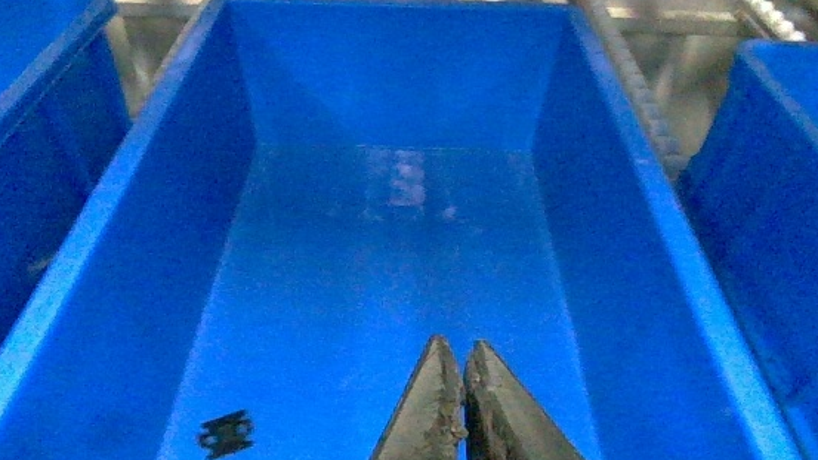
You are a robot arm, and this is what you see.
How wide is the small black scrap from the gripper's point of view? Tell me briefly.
Close to 2.7 cm.

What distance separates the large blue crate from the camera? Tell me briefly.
Roughly 40.6 cm from the viewpoint.

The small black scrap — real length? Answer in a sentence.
It comes to about 3.8 cm.

